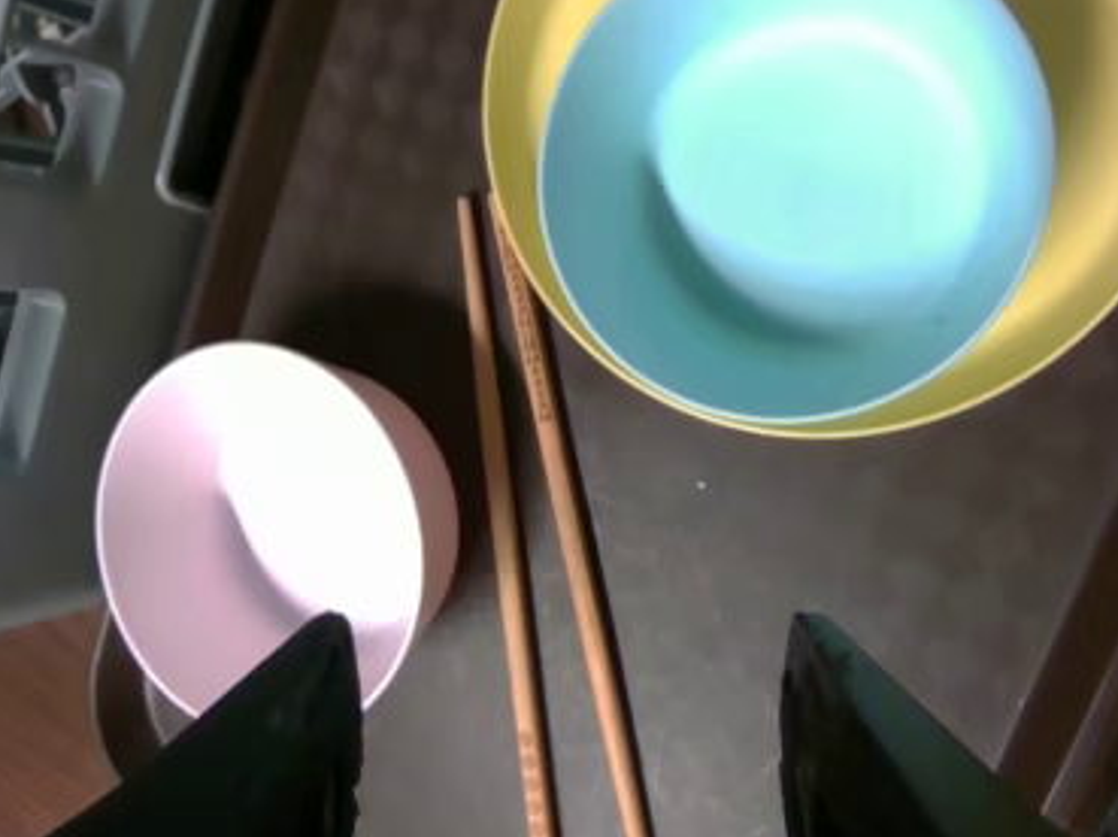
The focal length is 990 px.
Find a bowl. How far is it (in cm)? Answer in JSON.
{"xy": [798, 165], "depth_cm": 27.5}
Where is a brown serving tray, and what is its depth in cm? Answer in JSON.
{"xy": [974, 529], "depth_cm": 26.3}
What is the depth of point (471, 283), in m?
0.311
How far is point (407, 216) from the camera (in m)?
0.323
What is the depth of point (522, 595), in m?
0.311
